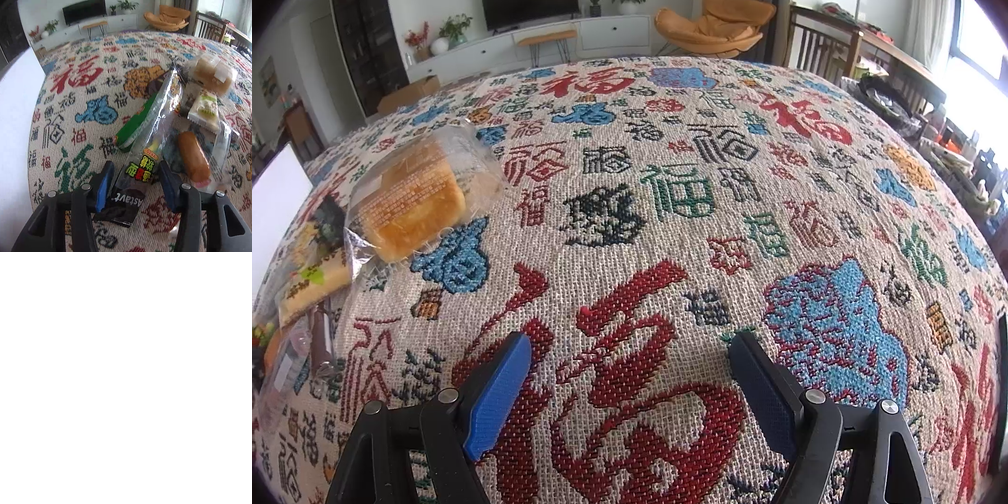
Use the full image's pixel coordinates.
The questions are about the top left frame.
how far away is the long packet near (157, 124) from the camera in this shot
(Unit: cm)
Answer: Estimated at 11.9 cm.
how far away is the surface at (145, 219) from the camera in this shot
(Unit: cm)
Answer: Estimated at 9.3 cm.
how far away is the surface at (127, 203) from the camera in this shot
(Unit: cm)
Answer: Estimated at 9.2 cm.
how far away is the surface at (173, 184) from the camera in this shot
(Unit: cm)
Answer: Estimated at 7.3 cm.
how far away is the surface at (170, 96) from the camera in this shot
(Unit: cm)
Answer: Estimated at 13.1 cm.
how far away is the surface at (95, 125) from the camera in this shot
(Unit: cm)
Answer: Estimated at 15.5 cm.
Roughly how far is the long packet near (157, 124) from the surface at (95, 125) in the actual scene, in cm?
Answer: I'd say 8.0 cm.
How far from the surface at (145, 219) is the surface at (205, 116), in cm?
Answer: ~12.9 cm
